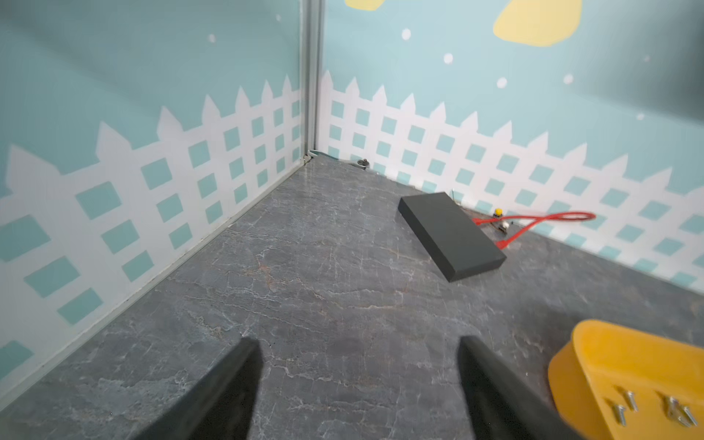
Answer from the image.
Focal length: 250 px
1. To have my jaws aim straight at the box at pixel (x=609, y=354), which way in my camera view: up or down?
down
2. Does the TCP fall short of the black case at pixel (x=452, y=235) after 46 cm along its heading? Return a boolean.
false
3. To grab the black case at pixel (x=452, y=235), do I steer left or right?
right
4. would 6 cm of forward travel leave the gripper short of the box at pixel (x=609, y=354)
Return a boolean.
true
5. You're trying to reach the box at pixel (x=609, y=354). Move left or right?
right
